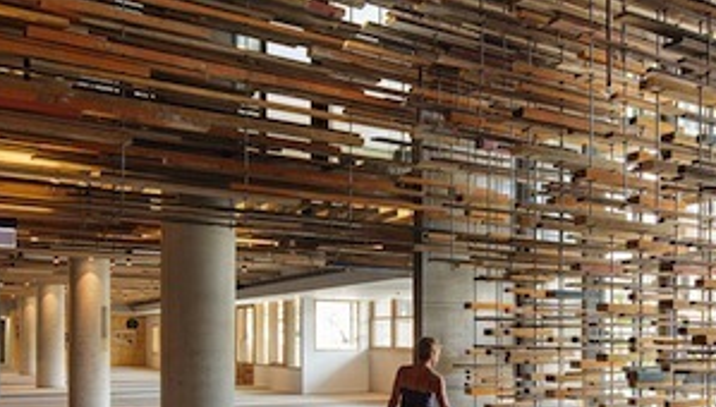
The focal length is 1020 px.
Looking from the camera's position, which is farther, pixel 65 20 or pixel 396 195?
pixel 396 195

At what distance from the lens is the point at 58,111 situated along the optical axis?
7022 millimetres

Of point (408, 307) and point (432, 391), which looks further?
point (408, 307)

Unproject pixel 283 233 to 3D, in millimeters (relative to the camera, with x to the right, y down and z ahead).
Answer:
(-692, 276, 9854)

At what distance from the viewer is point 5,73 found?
20.7 ft

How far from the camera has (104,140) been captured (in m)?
6.93

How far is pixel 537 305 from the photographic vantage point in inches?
334

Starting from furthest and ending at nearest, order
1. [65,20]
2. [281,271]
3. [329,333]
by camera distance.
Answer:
[329,333] > [281,271] > [65,20]

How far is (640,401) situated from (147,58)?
4.51 meters

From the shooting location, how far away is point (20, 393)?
81.9ft

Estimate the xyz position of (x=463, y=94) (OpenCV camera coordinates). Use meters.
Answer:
(0.82, -0.84, 7.79)

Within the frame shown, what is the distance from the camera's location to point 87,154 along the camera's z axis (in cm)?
816

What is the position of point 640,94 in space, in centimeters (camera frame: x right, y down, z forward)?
(232, -89, 815)

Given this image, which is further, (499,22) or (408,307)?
(408,307)

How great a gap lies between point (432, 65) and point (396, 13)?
75 centimetres

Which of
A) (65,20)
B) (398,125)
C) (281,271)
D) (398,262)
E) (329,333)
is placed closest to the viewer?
(65,20)

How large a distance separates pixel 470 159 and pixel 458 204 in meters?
0.66

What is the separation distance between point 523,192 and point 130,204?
3915 mm

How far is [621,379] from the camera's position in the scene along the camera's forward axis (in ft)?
35.2

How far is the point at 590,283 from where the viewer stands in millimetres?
8655

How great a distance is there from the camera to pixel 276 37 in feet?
21.0

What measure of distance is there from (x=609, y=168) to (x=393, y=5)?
2441mm

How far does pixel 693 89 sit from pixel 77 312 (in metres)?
13.1
